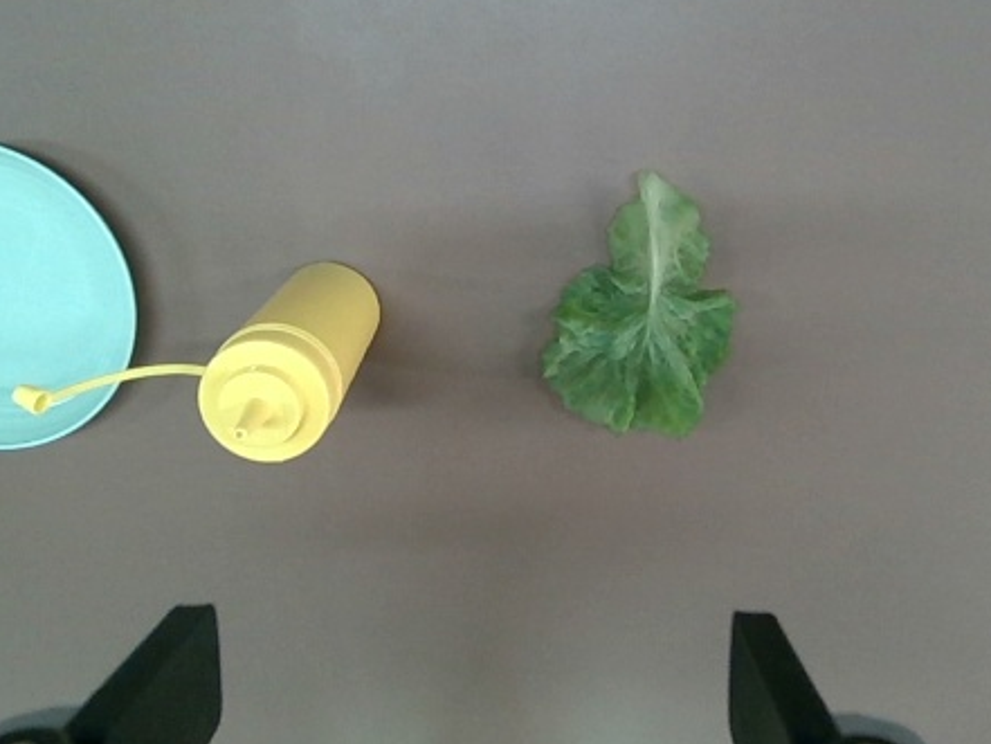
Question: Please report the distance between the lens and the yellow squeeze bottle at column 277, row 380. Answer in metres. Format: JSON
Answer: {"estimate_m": 0.394}

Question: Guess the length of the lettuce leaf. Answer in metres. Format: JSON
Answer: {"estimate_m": 0.152}

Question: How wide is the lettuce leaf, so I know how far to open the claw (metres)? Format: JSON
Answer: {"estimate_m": 0.109}

